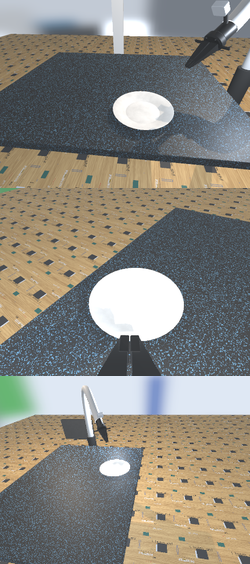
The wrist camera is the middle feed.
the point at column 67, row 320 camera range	1.2 feet
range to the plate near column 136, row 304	1.3 feet
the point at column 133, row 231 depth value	7.1 feet
